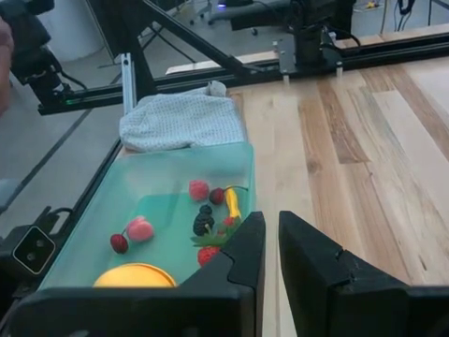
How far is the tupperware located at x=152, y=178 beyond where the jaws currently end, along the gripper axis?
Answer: about 296 mm
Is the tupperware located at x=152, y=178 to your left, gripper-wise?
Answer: yes
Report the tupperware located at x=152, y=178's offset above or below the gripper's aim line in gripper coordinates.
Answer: down by 104 mm
